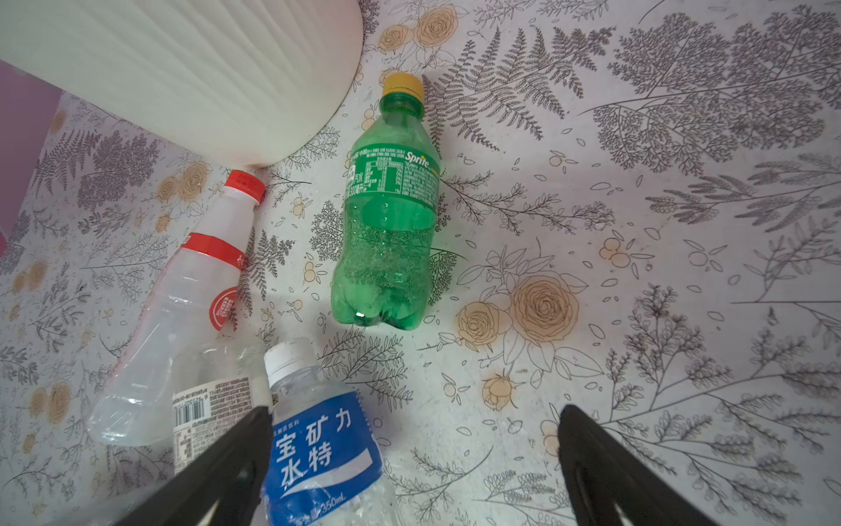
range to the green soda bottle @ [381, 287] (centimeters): 16.8
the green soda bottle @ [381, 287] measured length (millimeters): 157
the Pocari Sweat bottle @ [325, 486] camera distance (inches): 5.7
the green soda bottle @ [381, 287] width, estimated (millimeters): 55
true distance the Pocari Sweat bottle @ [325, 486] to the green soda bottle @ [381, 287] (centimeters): 9.6
